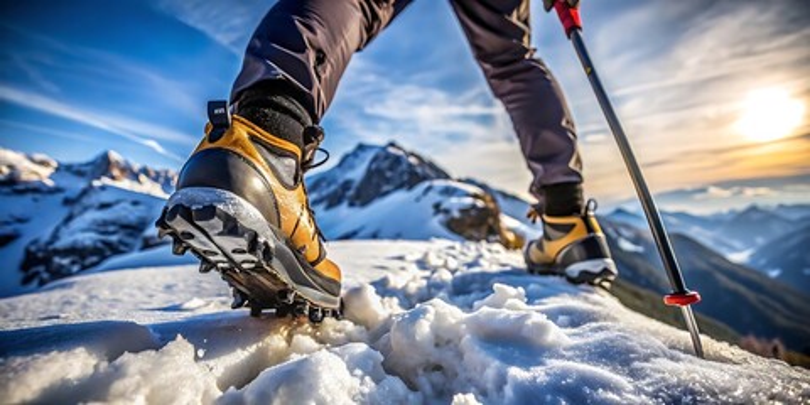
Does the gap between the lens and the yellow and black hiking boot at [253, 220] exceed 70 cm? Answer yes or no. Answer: no
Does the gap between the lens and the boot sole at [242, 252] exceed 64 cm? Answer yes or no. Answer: no
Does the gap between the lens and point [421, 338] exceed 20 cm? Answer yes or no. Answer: yes
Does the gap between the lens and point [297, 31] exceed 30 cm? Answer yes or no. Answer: yes
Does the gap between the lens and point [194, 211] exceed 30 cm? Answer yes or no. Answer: yes
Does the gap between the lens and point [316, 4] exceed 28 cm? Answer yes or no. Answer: yes
